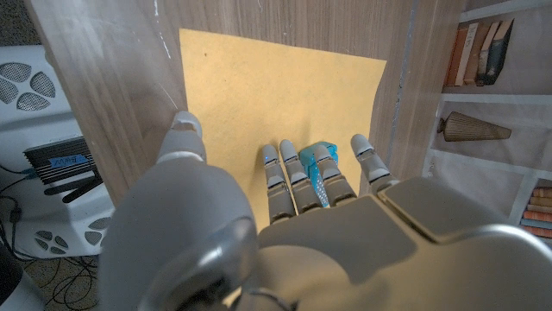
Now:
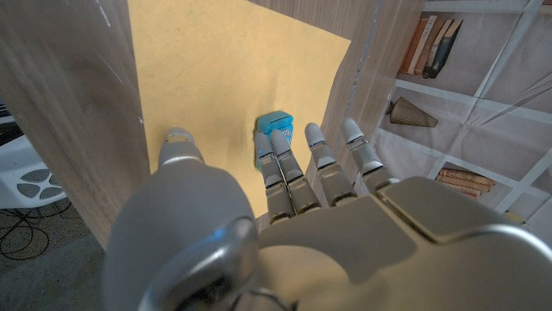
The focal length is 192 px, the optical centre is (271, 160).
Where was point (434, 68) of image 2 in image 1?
[489, 74]
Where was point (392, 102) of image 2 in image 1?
[442, 118]
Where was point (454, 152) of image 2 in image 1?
[547, 165]
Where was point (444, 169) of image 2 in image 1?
[539, 189]
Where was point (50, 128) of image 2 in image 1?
[115, 153]
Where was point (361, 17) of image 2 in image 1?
[395, 34]
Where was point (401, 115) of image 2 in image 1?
[458, 131]
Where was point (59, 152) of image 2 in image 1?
[120, 177]
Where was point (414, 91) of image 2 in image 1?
[469, 102]
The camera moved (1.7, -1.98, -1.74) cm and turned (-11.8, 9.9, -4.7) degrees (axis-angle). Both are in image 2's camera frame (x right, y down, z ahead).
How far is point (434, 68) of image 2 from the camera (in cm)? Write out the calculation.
In image 1: (489, 74)
Lens distortion: small, but non-square pixels can throw off triangulation
Estimated depth ≈ 50.0 cm
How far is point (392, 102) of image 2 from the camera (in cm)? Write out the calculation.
In image 1: (442, 118)
Lens distortion: small
Corrected for the turn = (442, 118) rotated by (11.8, -9.9, 4.7) degrees = (401, 95)
Shift in x = 401 − 392 = 9 px, too small to triangulate
Estimated depth ≈ 60.1 cm
